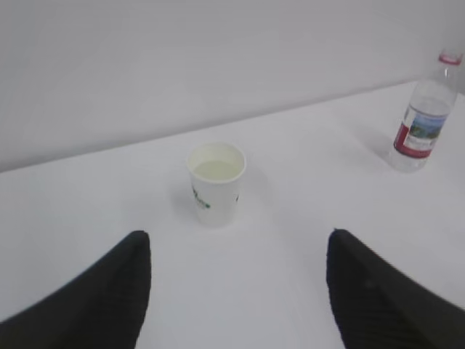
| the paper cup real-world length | 0.125 m |
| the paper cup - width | 0.067 m |
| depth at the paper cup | 0.450 m |
